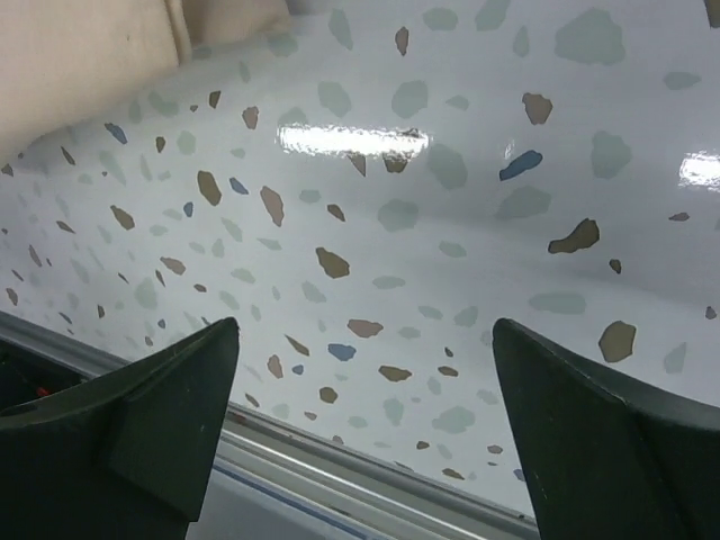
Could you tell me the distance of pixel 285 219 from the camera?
0.218m

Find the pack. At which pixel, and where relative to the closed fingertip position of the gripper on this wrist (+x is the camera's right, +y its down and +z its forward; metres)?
[80,56], offset (-0.092, -0.089, -0.008)

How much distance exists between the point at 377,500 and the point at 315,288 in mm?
173

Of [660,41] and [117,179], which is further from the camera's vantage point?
[117,179]

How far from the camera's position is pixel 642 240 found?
0.493 ft

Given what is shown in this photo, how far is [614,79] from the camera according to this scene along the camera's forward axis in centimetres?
13.1

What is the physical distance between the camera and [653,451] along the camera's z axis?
0.067m

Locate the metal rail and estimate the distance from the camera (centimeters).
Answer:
(338,461), 31.9 centimeters

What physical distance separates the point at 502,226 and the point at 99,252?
281 mm

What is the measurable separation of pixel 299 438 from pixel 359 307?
0.147 metres

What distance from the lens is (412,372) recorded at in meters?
0.233

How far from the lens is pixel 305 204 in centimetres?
20.7

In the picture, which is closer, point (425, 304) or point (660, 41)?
point (660, 41)

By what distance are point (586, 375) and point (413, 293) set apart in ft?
0.379

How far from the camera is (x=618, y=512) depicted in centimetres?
7.6

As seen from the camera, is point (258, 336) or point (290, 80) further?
point (258, 336)

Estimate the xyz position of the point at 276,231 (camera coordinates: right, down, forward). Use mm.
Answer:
(-47, -23, 224)

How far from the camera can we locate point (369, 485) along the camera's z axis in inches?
12.29

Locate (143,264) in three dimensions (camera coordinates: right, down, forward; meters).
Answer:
(-0.151, -0.008, 0.294)
